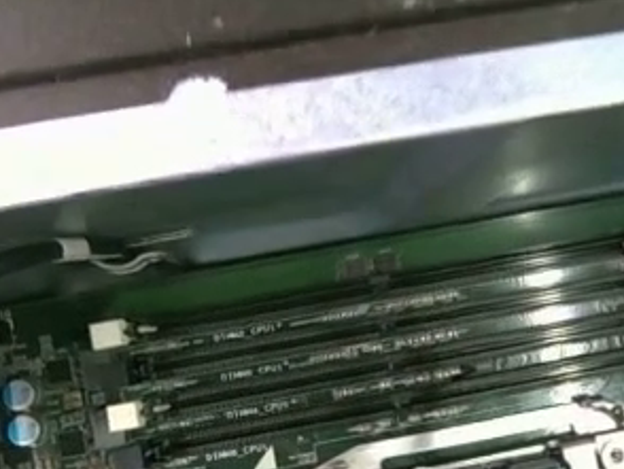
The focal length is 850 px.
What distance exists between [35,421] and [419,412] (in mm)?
98

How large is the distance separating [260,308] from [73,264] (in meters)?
0.052

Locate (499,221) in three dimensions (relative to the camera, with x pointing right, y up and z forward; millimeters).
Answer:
(49, 3, 223)

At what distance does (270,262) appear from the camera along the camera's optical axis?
218 millimetres

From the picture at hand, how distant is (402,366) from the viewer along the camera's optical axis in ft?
0.724

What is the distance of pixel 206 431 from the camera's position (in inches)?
8.42

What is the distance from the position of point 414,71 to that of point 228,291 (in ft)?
0.488

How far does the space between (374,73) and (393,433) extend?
157 mm

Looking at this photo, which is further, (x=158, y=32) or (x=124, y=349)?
(x=124, y=349)

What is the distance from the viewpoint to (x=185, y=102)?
0.245 feet

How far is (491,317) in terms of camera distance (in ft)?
0.736

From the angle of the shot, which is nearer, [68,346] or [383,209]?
[383,209]

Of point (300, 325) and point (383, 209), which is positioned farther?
point (300, 325)

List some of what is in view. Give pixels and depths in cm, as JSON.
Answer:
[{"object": "case wall", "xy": [249, 47], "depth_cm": 7.6}]

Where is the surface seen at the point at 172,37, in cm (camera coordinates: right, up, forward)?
(-1.2, 1.7, 7.4)

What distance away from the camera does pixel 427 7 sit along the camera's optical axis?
77mm

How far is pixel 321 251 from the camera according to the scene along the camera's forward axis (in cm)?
22.1

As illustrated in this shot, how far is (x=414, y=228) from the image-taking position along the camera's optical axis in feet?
0.737
